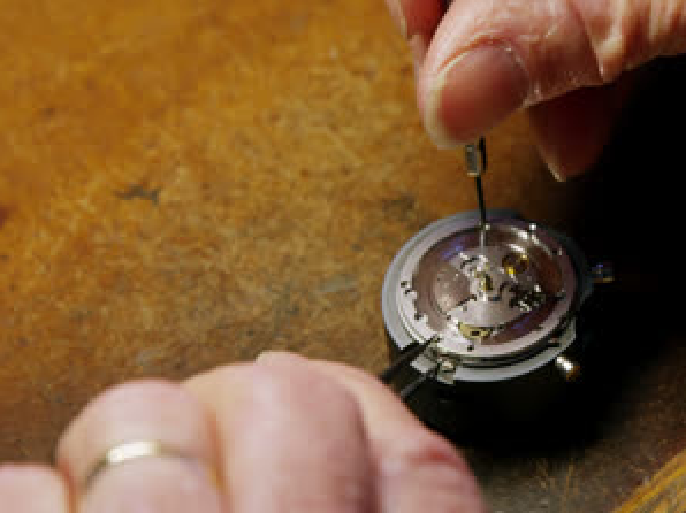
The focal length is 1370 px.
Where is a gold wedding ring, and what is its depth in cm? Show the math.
Location: (141, 454)
Endpoints: (93, 465), (208, 465)
Apparent size = 208 - 93 = 115 px
Actual size ~ 1.9 cm
Depth = focal length * actual size / apparent size = 1370 * 1.9 / 115 = 22.6 cm
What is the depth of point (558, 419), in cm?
32.5
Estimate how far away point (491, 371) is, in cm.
31.2
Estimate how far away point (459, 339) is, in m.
0.32
